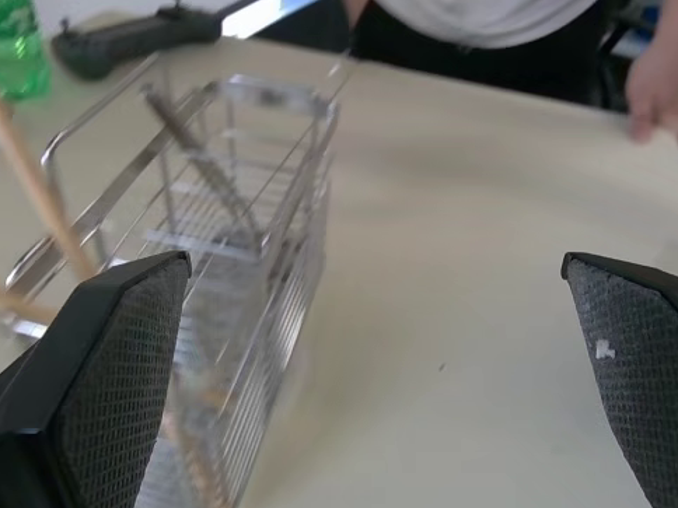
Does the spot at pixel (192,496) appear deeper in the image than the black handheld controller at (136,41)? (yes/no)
No.

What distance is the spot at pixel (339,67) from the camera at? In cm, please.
Close to 73 cm.

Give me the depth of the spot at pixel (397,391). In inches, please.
I'd estimate 13 in.

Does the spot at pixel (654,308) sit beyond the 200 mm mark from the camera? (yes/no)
No.

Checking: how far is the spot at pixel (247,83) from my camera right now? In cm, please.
Around 32 cm.

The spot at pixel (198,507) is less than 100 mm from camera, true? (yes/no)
No.

